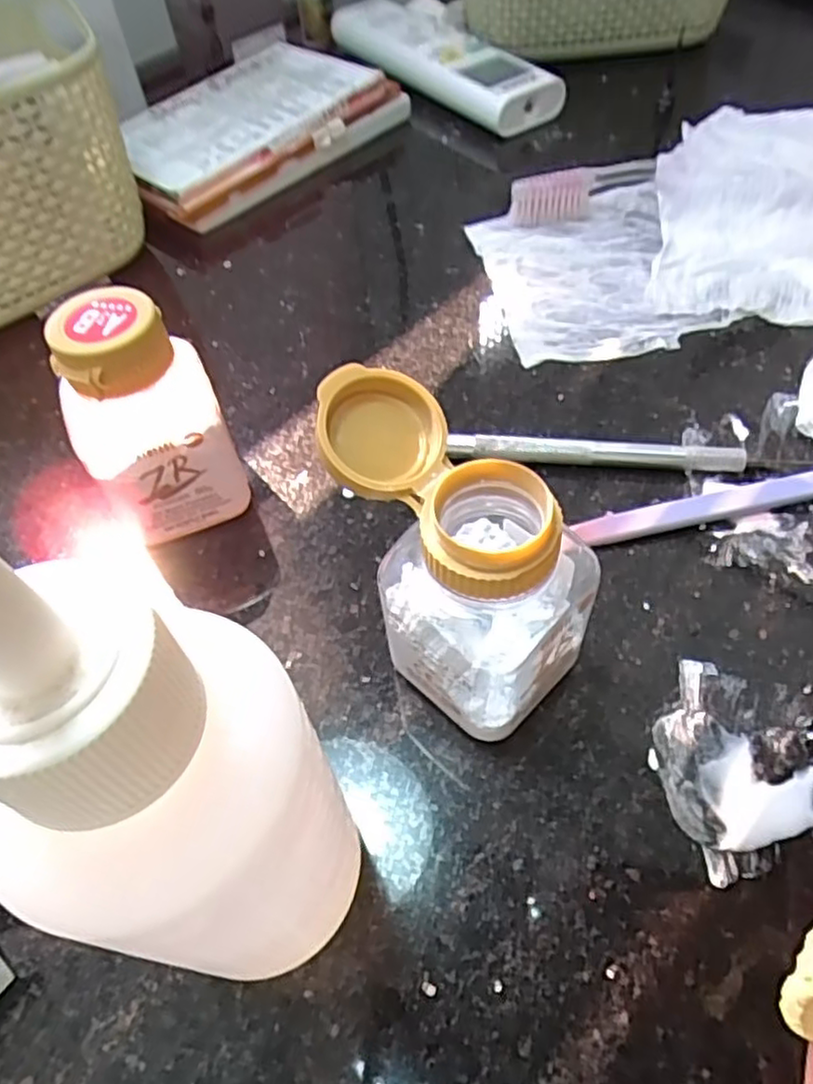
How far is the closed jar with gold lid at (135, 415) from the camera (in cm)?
20.7
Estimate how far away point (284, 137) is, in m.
0.365
